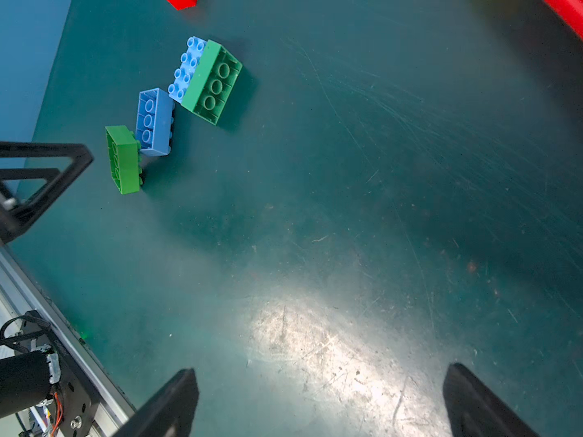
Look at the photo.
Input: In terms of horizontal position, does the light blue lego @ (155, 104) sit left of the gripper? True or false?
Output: True.
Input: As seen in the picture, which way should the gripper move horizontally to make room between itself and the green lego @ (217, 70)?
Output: Right.
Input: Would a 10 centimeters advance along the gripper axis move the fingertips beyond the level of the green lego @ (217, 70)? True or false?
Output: False.
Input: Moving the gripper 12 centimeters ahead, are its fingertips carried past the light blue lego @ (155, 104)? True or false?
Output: False.
